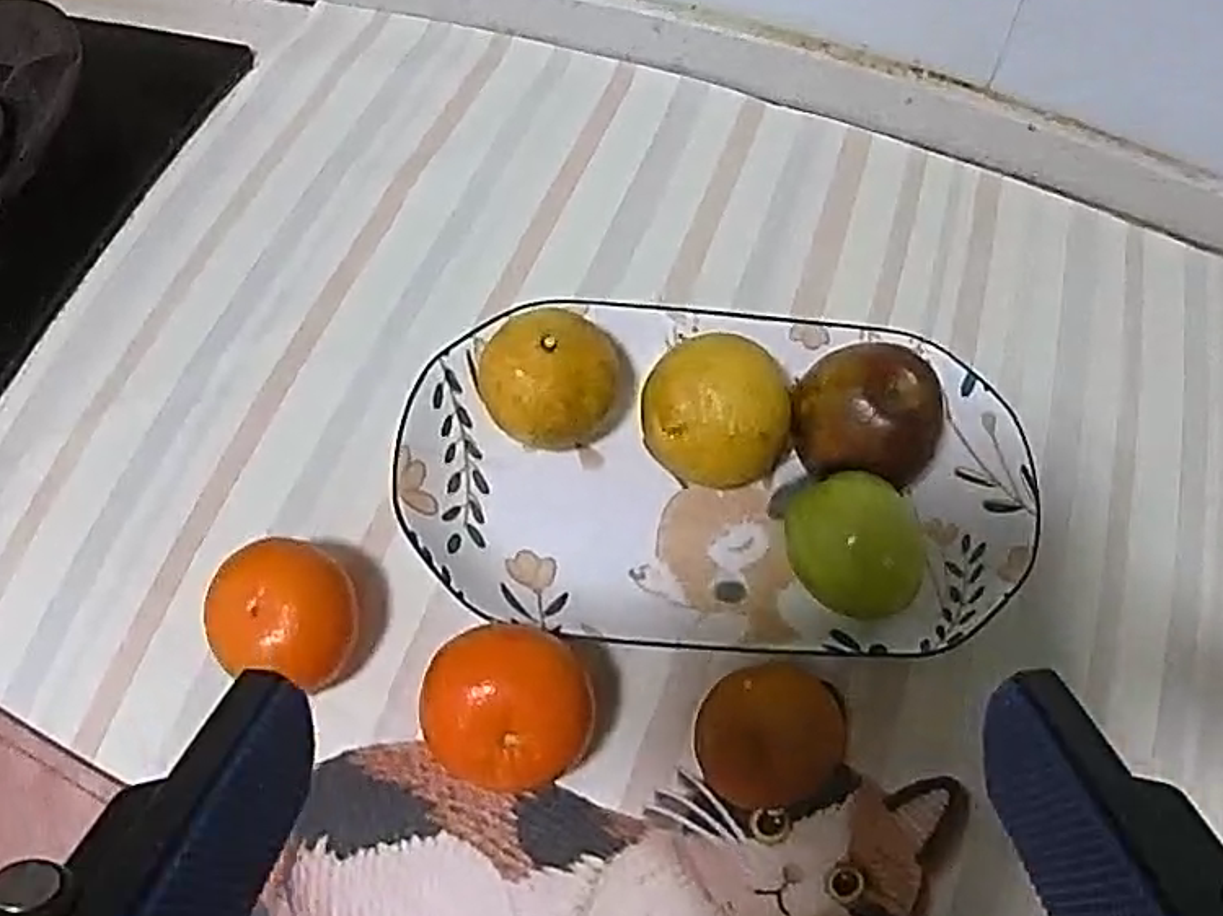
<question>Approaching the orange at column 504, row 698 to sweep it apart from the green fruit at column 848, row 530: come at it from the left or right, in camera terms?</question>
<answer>Right.</answer>
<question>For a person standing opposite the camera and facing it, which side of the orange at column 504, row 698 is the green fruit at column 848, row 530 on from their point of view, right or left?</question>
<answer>Left.</answer>
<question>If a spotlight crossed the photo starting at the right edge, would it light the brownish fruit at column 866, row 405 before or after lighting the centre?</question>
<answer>Before.</answer>
